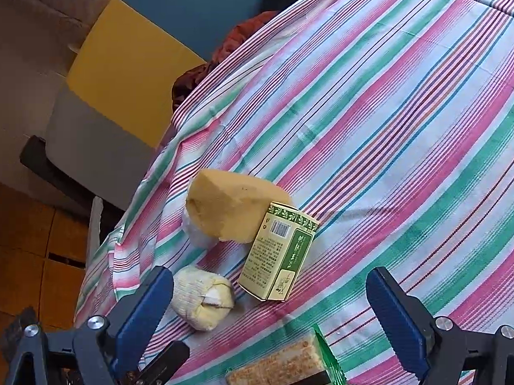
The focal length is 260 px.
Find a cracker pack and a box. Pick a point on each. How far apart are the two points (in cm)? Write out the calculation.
Cracker pack: pixel (283, 372), depth ≈ 14.7 cm
Box: pixel (279, 254), depth ≈ 17.7 cm
Gap in the image plane ≈ 8.1 cm
Depth gap = 17.7 − 14.7 = 3.0 cm
Straight-line distance = √(gap in the image plane² + depth gap²) = √(8.1² + 3.0²) = 8.6 cm
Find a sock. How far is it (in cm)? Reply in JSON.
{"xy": [203, 296], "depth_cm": 19.9}
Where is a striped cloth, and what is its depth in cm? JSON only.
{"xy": [438, 112], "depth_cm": 15.8}
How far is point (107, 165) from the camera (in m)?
0.892
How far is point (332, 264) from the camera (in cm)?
17.9
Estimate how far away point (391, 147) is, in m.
0.179
